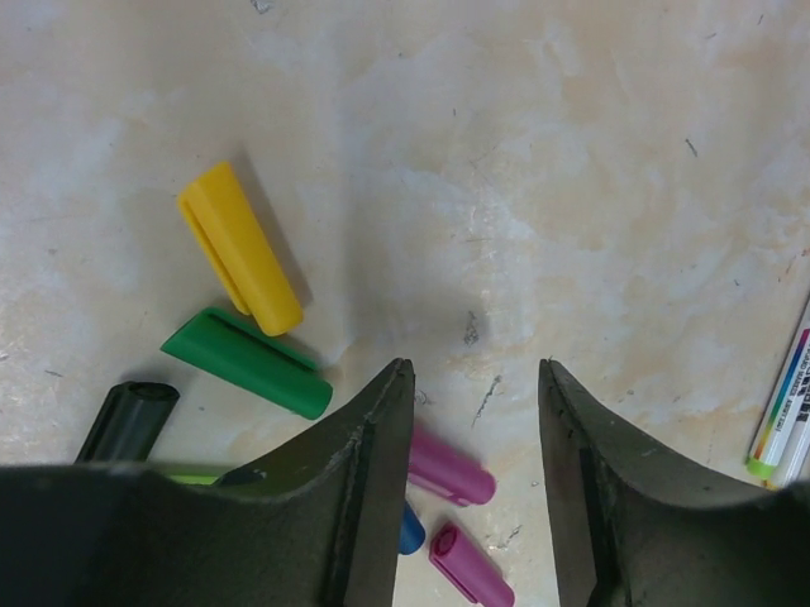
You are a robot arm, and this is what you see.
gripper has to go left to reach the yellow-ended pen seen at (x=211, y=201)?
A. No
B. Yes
B
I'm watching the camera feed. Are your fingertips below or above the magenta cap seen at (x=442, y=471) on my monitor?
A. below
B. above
B
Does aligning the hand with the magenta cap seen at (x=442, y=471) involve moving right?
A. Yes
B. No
B
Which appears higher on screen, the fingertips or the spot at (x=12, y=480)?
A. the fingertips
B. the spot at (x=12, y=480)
A
